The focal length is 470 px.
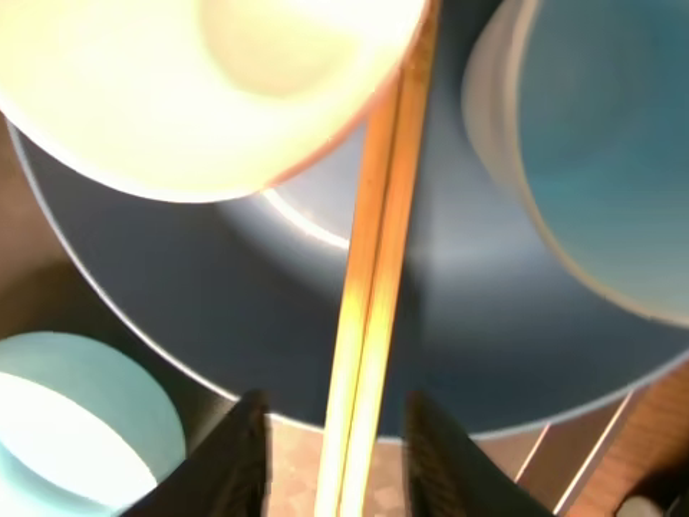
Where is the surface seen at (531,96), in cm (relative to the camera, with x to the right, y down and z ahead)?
(5.7, -4.9, 14.3)

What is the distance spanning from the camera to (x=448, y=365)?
0.160 metres

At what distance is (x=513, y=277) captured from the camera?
0.537ft

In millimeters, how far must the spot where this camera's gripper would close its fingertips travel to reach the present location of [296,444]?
116

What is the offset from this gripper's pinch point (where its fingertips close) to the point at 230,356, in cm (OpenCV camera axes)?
(-3.2, -0.3, 5.2)

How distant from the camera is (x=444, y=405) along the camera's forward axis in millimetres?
150

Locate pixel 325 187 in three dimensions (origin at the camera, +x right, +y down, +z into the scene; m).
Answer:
(-0.007, -0.024, 0.159)

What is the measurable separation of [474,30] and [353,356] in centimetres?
10.2

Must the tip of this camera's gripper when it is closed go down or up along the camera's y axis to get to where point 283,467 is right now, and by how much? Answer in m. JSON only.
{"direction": "down", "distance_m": 0.058}

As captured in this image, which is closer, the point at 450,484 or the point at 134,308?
the point at 450,484

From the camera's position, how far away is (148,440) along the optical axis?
0.159 metres

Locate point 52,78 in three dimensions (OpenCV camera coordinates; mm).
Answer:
(-52, -32, 79)

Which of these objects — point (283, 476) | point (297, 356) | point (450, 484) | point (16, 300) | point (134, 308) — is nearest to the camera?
point (450, 484)

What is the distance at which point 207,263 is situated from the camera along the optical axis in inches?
6.21

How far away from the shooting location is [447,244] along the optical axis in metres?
0.165

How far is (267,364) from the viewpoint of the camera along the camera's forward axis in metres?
0.150

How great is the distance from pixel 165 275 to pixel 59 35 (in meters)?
0.078

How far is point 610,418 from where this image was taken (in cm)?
17.8

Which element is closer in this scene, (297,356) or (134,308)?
(134,308)

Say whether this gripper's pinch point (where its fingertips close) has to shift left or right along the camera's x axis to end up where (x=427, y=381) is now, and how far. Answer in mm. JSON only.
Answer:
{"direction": "right", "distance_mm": 32}

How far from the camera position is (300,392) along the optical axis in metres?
0.146

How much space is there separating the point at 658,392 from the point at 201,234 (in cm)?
18.4

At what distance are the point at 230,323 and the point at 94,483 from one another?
0.126m

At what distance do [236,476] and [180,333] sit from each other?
85mm

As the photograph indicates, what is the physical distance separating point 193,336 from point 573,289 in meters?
0.122

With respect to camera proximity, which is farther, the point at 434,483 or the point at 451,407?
the point at 451,407

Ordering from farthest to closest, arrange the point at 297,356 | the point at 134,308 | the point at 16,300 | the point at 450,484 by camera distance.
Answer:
the point at 16,300 > the point at 297,356 > the point at 134,308 > the point at 450,484
